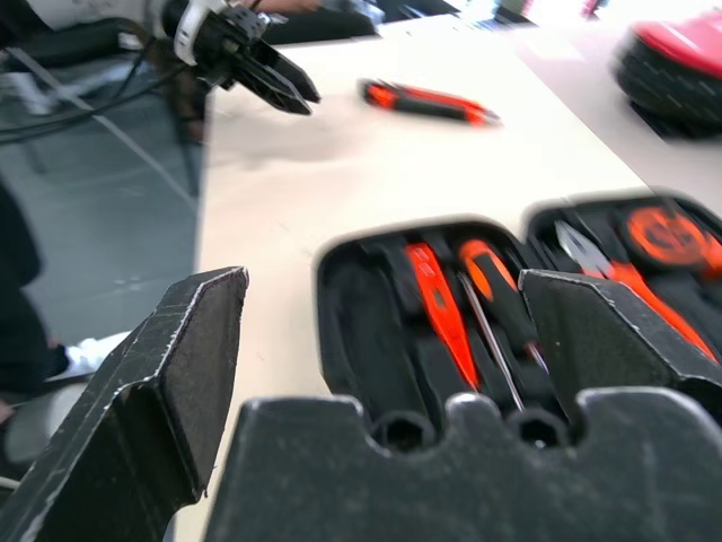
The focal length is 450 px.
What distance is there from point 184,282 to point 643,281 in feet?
0.98

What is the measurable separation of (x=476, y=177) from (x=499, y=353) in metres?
0.20

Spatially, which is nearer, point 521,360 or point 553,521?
point 553,521

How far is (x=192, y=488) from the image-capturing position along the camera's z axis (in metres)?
0.07

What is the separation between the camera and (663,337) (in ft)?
0.21

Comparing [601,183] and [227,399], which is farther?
[601,183]

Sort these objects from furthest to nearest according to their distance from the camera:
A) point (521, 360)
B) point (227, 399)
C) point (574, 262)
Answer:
point (574, 262), point (521, 360), point (227, 399)

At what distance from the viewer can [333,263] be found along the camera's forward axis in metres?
0.30

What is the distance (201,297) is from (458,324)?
0.697 ft

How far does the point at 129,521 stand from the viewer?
0.187ft

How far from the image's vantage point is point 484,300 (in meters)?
0.28

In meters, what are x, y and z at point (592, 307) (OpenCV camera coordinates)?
(0.039, 0.007, 0.075)

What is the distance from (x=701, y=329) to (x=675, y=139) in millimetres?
265

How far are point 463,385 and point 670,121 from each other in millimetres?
379

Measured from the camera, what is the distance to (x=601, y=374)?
73 millimetres

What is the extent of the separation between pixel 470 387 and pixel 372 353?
0.201 feet

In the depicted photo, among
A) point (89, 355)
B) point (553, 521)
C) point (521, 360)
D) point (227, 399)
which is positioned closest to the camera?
point (553, 521)

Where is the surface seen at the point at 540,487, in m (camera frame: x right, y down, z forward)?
(0.017, 0.021, 0.042)

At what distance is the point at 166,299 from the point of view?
0.07 m

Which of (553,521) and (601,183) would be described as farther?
(601,183)

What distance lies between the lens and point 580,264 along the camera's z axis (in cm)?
29.5

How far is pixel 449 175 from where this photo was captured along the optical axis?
0.40 metres

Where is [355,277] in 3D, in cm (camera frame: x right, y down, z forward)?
(-0.2, 0.6, 30.7)
